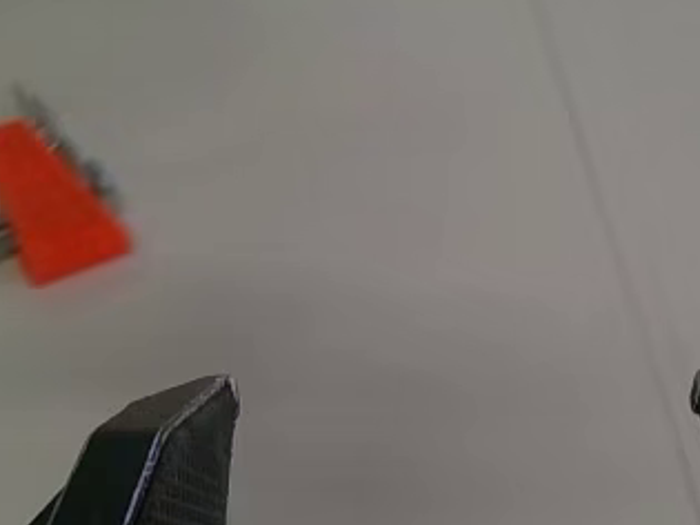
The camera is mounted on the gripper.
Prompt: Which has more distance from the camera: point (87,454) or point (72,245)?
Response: point (72,245)

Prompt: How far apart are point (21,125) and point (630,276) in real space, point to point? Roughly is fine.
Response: ~24 cm

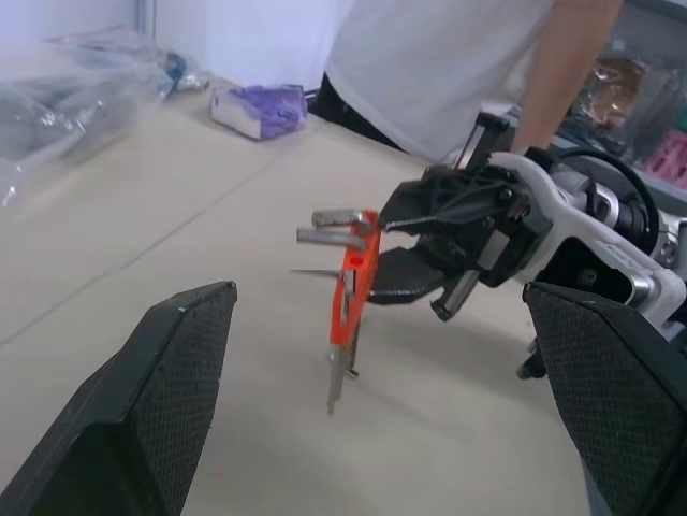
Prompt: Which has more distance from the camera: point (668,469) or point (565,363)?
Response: point (565,363)

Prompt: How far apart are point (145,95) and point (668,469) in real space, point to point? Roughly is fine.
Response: ~60 cm

